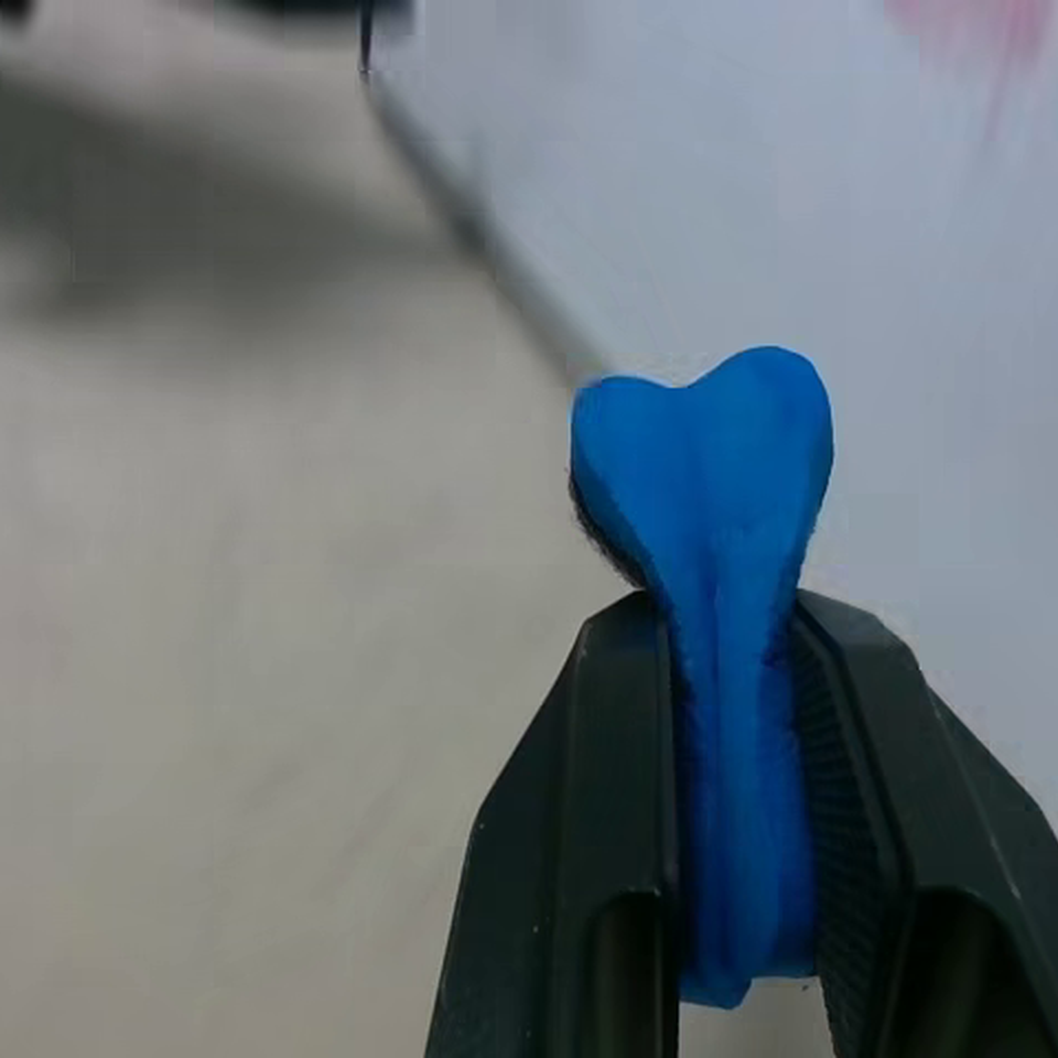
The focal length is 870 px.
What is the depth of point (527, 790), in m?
0.065
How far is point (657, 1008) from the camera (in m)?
0.060
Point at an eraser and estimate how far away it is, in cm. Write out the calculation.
Position in the image: (724, 552)
Opposite edges: (702, 375), (702, 1003)
Apparent size = 1003 - 375 = 628 px
Real size ~ 6.7 cm
Depth = focal length * real size / apparent size = 870 * 6.7 / 628 = 9.3 cm
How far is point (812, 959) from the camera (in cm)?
7.1
